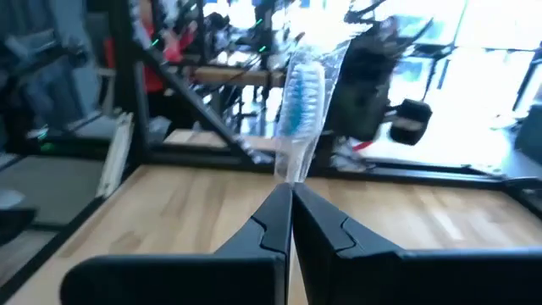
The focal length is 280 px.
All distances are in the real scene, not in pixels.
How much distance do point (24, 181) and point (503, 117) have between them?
4433 mm

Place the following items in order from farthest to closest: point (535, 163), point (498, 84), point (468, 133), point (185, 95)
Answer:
point (498, 84), point (468, 133), point (535, 163), point (185, 95)

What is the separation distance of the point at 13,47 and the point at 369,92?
0.618m

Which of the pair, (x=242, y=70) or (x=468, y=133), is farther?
(x=468, y=133)

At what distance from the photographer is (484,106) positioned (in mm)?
3793

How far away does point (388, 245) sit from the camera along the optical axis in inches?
2.39

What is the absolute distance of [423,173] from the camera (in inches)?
21.45

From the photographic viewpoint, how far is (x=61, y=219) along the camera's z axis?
1.283 feet

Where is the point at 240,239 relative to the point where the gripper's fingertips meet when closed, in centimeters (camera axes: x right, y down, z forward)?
(-1.7, 0.2, -4.6)

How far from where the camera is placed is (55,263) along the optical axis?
0.325m

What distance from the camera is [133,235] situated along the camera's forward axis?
37.4cm

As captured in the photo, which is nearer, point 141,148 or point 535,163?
point 141,148

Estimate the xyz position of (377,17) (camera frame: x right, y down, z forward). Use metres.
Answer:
(0.144, -0.176, 0.364)

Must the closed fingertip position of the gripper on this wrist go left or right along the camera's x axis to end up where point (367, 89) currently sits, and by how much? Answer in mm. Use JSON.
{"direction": "right", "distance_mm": 113}

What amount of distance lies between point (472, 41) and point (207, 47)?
406.2cm

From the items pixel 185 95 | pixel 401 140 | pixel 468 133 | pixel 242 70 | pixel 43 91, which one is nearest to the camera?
pixel 401 140

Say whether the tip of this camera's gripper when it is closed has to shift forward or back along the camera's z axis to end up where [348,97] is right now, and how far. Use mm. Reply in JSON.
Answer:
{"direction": "forward", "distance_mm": 246}

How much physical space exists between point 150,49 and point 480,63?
4851mm

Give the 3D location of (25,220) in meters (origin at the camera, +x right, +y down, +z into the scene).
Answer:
(-0.344, 0.100, 0.385)

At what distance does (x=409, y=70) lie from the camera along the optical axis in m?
3.960

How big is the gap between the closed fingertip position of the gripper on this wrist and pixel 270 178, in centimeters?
41.7

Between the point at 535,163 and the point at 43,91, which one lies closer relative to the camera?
the point at 43,91

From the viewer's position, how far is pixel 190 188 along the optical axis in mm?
481

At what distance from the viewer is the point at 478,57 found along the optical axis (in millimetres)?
3885

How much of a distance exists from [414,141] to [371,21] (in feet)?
0.553

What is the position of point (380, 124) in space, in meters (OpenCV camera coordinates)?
(0.144, -0.033, 0.356)

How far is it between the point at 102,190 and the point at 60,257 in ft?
0.444
